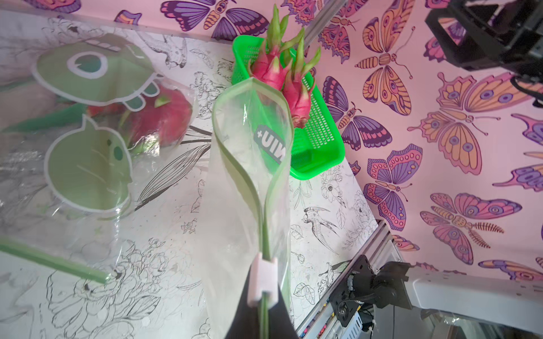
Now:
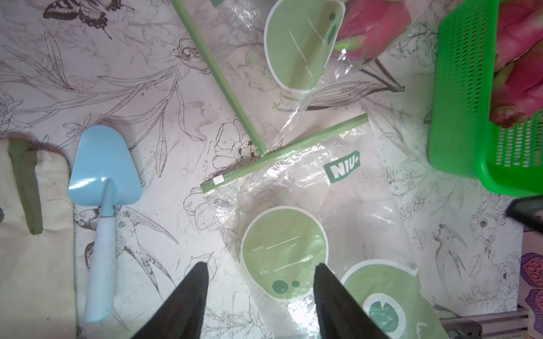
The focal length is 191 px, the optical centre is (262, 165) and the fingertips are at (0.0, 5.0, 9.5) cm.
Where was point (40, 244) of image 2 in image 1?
out of view
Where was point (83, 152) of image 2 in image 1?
out of view
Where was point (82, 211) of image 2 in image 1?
out of view
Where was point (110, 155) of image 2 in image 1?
out of view
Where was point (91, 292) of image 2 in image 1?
out of view
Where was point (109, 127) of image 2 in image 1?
out of view
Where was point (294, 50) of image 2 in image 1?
[91, 178]
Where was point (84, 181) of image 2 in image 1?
out of view
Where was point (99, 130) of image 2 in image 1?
out of view
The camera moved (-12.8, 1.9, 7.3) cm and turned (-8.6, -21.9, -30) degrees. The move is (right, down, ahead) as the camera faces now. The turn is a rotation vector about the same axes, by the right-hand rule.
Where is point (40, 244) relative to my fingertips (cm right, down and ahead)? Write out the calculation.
Same point in image 1: out of view, so can't triangulate
Estimated depth ≈ 20.6 cm
Right of the camera ≈ -24.1 cm
Down from the camera ≈ 8.1 cm
From the fingertips = (right, down, depth) - fingertips = (-24.1, 8.1, 20.6) - (0.0, 5.0, 9.5) = (-24.1, 3.1, 11.1) cm
If I closed now, would that point be between the fingertips? no
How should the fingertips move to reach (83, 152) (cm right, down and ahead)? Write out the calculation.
Same point in image 1: out of view, so can't triangulate
Estimated depth ≈ 20.9 cm
Right of the camera = (x - centre x) * depth / focal length = (83 - 262) * 20.9 / 191 = -19.6 cm
Down from the camera = (y - centre y) * depth / focal length = (152 - 165) * 20.9 / 191 = -1.4 cm
From the fingertips = (right, down, depth) - fingertips = (-19.6, -1.4, 20.9) - (0.0, 5.0, 9.5) = (-19.6, -6.4, 11.4) cm
If I closed now, would that point be between the fingertips? no
